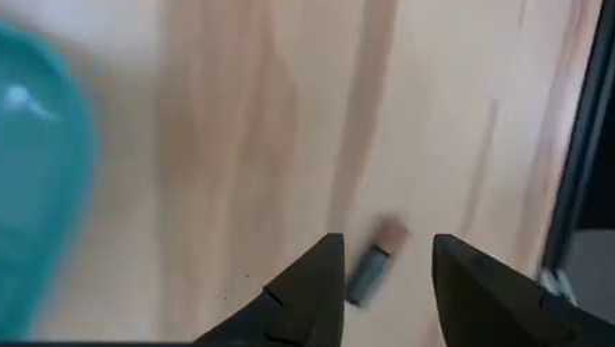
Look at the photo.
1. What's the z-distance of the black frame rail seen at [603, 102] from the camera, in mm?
267 millimeters.
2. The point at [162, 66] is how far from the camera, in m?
0.203 meters.
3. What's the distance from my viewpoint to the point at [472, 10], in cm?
23.4 centimeters.
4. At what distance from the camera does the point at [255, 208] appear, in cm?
22.7 centimeters.
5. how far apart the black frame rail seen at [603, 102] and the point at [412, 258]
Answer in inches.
6.1 inches.
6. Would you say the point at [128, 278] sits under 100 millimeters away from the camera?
No.
